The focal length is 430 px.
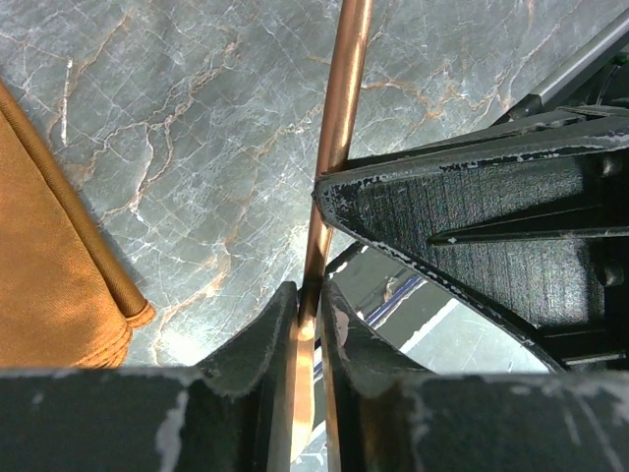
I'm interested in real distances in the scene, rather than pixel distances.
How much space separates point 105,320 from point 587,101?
0.385 m

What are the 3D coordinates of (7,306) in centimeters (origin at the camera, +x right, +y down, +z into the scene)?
(-11.7, 2.7, 16.0)

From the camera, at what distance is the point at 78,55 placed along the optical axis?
16.2cm

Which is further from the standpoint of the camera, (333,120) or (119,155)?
(119,155)

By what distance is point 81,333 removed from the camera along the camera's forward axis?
17.0 cm

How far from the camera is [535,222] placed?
0.112 m

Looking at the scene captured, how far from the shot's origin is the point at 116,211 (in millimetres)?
193

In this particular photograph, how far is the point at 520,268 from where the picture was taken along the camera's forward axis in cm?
11.8

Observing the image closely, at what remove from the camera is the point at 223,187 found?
21.6cm

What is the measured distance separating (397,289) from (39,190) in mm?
243

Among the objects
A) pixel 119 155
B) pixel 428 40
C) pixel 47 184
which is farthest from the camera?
pixel 428 40

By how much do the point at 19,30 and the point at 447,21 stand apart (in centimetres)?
21.7

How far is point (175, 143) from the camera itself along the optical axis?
0.195m

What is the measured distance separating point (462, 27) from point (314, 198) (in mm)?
200

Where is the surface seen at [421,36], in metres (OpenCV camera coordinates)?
(0.062, -0.115, 0.245)

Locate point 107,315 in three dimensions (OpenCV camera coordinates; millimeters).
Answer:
(-85, 33, 174)

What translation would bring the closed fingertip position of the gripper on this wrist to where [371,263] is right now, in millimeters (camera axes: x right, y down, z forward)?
(43, 0, 149)

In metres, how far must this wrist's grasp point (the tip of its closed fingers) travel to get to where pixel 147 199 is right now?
0.097

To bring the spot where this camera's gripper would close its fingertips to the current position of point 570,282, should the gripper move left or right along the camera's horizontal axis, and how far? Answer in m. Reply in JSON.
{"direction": "right", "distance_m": 0.073}

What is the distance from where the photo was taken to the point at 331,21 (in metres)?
0.212

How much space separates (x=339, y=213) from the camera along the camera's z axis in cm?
12.2

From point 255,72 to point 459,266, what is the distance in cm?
13.7

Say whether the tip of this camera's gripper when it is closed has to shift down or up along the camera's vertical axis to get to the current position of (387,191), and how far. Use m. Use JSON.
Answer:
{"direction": "up", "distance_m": 0.031}

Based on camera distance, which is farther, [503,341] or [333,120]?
[503,341]

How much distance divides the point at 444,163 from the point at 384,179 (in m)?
0.016

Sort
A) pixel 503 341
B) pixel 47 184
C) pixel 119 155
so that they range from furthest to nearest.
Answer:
pixel 503 341 → pixel 119 155 → pixel 47 184

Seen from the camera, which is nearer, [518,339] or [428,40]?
[518,339]
